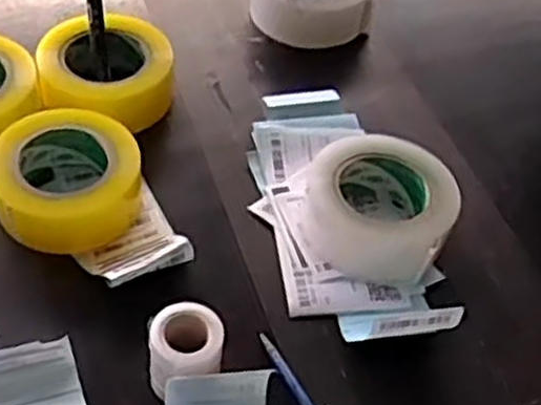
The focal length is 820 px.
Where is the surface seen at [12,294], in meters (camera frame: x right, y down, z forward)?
(-0.203, 0.072, 0.625)

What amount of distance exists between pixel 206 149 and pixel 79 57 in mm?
149

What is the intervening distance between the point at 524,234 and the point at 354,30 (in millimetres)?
284

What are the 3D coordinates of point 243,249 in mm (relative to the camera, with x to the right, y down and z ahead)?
(-23, 39, 679)

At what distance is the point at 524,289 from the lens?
0.68 meters

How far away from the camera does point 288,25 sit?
0.85 metres

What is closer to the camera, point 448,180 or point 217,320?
point 217,320

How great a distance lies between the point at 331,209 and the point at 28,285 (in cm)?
25.0

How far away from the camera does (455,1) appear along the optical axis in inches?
35.30

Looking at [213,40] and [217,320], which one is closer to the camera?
[217,320]

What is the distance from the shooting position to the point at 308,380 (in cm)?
59.6

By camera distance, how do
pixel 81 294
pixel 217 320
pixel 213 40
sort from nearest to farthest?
pixel 217 320, pixel 81 294, pixel 213 40

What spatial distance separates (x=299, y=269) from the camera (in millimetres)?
664

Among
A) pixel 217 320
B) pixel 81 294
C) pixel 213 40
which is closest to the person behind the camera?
pixel 217 320

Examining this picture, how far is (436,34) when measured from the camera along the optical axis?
894 mm

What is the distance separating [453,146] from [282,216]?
0.18m

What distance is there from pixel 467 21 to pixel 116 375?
0.53 meters

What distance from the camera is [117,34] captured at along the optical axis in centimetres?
77.0

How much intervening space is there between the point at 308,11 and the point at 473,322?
371 mm

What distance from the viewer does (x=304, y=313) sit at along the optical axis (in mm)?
638

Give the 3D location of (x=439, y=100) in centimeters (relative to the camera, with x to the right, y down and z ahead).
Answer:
(16.7, -10.0, 84.3)

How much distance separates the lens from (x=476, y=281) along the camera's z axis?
2.230ft
